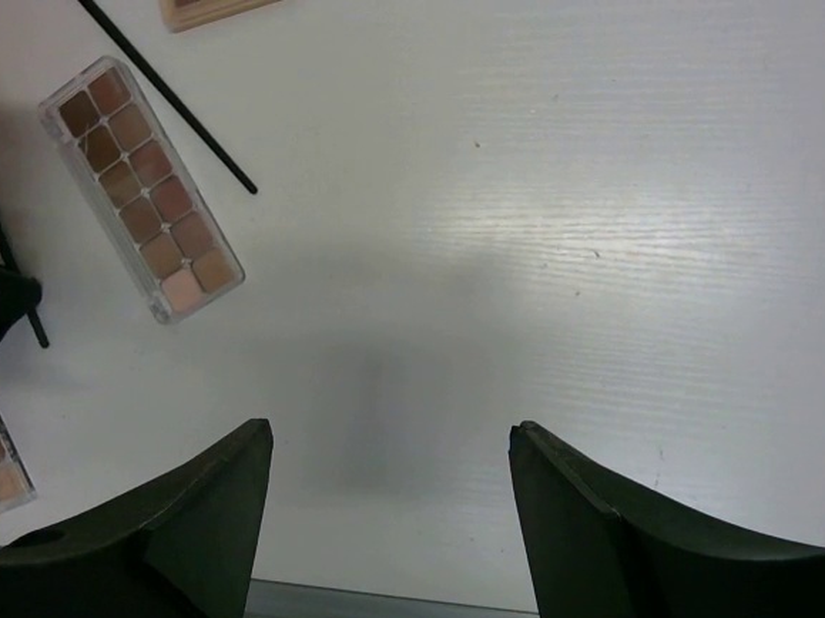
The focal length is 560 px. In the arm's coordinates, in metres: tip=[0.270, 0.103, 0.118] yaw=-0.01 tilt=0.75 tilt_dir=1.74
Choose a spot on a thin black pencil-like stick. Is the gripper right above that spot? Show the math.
Thin black pencil-like stick: pixel (194, 124)
Spot straight below the gripper: (436, 358)
Gap right in the picture ≈ -0.122 m
Gap up in the picture ≈ 0.119 m
Picture right, in the arm's axes = (cos(yaw), sin(yaw)) = (cos(-0.01), sin(-0.01)) = (1.000, -0.010)
Picture up, in the arm's axes = (-sin(yaw), cos(yaw)) = (0.010, 1.000)
Move = gap right × picture right + gap up × picture up = -0.122 × (1.000, -0.010) + 0.119 × (0.010, 1.000) = (-0.121, 0.120) m
Target = tip + move = (0.270, 0.103) + (-0.121, 0.120) = (0.149, 0.223) m
Distance to move = √((-0.121)² + 0.120²) = 0.170 m
Lined up (within 0.02 m)? 0.170 ≥ 0.02, so no
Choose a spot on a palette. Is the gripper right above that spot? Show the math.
Palette: pixel (121, 157)
Spot straight below the gripper: (436, 358)
Gap right in the picture ≈ -0.164 m
Gap up in the picture ≈ 0.104 m
Picture right, in the arm's axes = (cos(yaw), sin(yaw)) = (cos(-0.01), sin(-0.01)) = (1.000, -0.010)
Picture up, in the arm's axes = (-sin(yaw), cos(yaw)) = (0.010, 1.000)
Move = gap right × picture right + gap up × picture up = -0.164 × (1.000, -0.010) + 0.104 × (0.010, 1.000) = (-0.163, 0.106) m
Target = tip + move = (0.270, 0.103) + (-0.163, 0.106) = (0.107, 0.209) m
Distance to move = √((-0.163)² + 0.106²) = 0.194 m
Lined up (within 0.02 m)? 0.194 ≥ 0.02, so no
